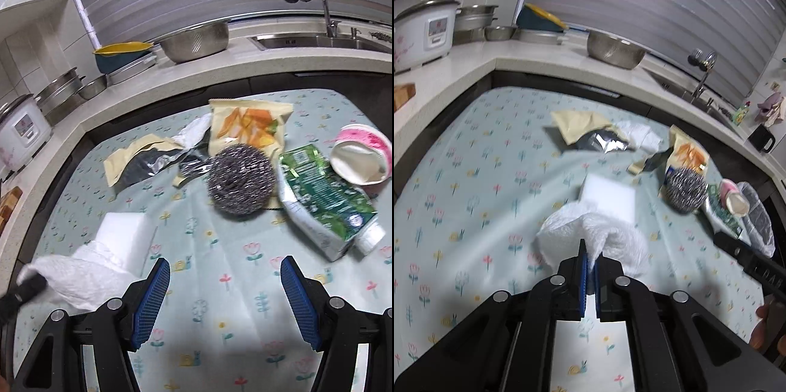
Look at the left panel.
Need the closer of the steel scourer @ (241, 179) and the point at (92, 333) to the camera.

the point at (92, 333)

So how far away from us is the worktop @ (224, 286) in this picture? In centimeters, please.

17.9cm

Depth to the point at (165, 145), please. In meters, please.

0.328m

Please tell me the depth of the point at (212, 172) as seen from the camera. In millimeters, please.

224mm

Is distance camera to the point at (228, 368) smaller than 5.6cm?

no

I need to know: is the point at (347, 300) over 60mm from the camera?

yes

